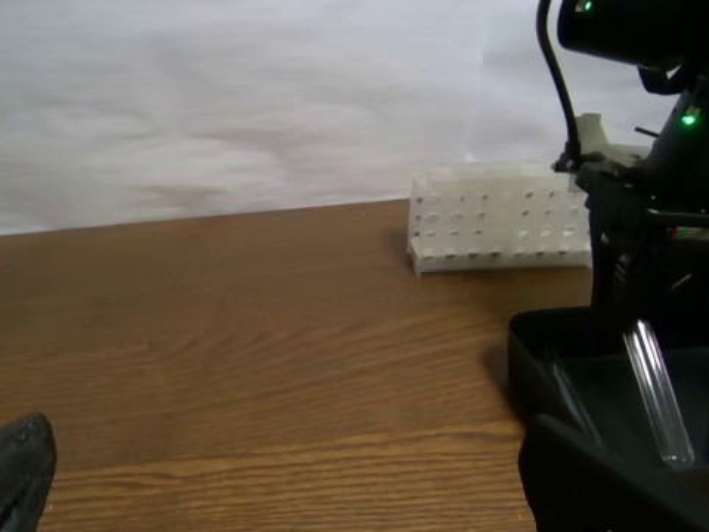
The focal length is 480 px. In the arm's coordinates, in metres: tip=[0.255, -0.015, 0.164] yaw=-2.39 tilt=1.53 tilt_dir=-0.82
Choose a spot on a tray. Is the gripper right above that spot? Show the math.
Tray: pixel (531, 368)
Spot straight below the gripper: below the image
Gap right in the image: about 0.138 m
Gap up in the image: about 0.174 m
Image right, in the arm's axes = (cos(yaw), sin(yaw)) = (cos(-2.39), sin(-2.39)) = (-0.731, -0.683)
Image up, in the arm's axes = (-sin(yaw), cos(yaw)) = (0.683, -0.731)
Move = gap right * image right + gap up * image up = 0.138 * (-0.731, -0.683) + 0.174 * (0.683, -0.731) = (0.018, -0.221) m
Goal = tip + move = (0.255, -0.015) + (0.018, -0.221) = (0.273, -0.236) m
Distance to move = sqrt(0.018^2 + (-0.221)^2) = 0.222 m
Lined up (within 0.02 m)? 0.222 >= 0.02, so no
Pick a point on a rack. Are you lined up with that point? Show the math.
Rack: pixel (501, 222)
Spot straight below the gripper: below the image
Gap right in the image: about 0.183 m
Gap up in the image: about 0.373 m
Image right, in the arm's axes = (cos(yaw), sin(yaw)) = (cos(-2.39), sin(-2.39)) = (-0.731, -0.683)
Image up, in the arm's axes = (-sin(yaw), cos(yaw)) = (0.683, -0.731)
Move = gap right * image right + gap up * image up = 0.183 * (-0.731, -0.683) + 0.373 * (0.683, -0.731) = (0.121, -0.398) m
Goal = tip + move = (0.255, -0.015) + (0.121, -0.398) = (0.376, -0.413) m
Distance to move = sqrt(0.121^2 + (-0.398)^2) = 0.416 m
Lined up (within 0.02 m)? 0.416 >= 0.02, so no
